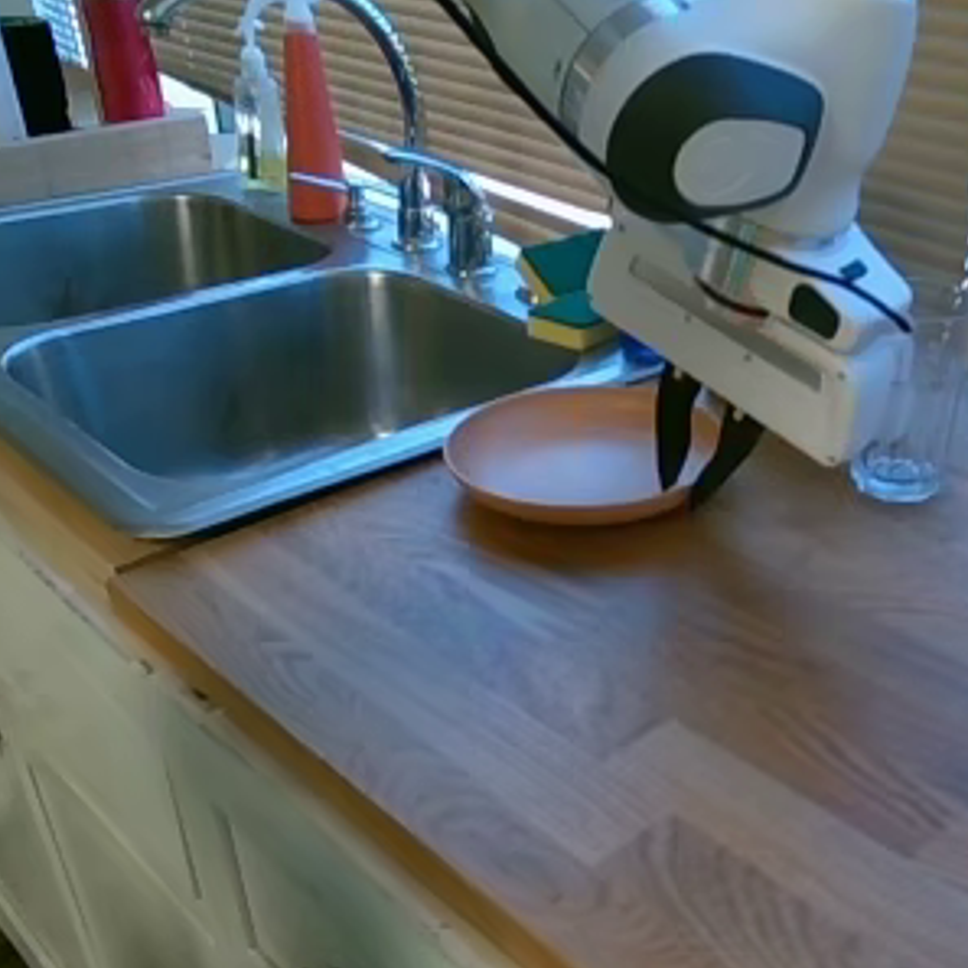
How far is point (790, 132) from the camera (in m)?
0.583
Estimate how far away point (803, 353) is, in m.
0.704
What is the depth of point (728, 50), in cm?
56.0
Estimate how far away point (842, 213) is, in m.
0.662
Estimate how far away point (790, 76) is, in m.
0.577
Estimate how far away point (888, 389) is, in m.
0.710
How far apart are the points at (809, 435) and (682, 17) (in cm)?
24.1
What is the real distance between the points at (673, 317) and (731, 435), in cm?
7.8
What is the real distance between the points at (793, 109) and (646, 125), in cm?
7.0
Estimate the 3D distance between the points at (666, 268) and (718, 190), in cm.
15.5
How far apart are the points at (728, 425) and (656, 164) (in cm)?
22.5
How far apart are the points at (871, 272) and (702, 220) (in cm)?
13.0
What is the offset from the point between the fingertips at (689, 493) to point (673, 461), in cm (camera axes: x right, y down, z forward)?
-1.1, -2.0, -1.6
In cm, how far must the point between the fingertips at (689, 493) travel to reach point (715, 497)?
3.0
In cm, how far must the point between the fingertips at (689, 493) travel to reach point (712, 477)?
3.9
